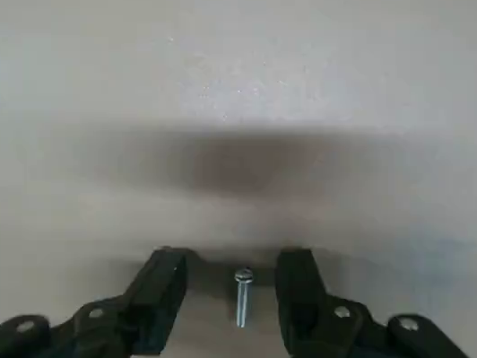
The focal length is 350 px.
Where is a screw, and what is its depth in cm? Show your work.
Location: (244, 295)
Endpoints: (243, 268), (243, 327)
Apparent size = 327 - 268 = 59 px
Real size ~ 2.9 cm
Depth = focal length * real size / apparent size = 350 * 2.9 / 59 = 17.2 cm
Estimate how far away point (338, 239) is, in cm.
16.0
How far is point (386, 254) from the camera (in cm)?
15.9
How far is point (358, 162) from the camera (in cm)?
15.6
